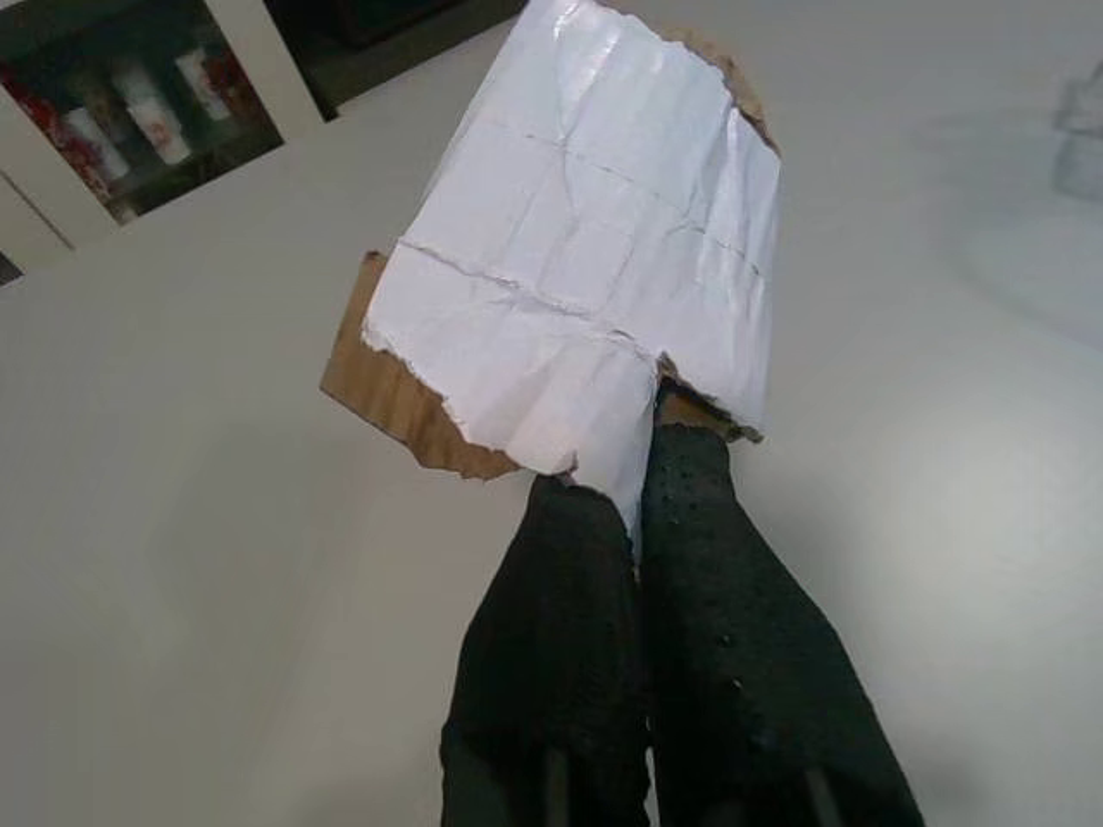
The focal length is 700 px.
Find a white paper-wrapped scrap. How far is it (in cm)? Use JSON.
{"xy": [592, 233], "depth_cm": 10.0}
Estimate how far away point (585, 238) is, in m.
0.100
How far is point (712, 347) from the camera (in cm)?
9.9
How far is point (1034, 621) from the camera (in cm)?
18.9
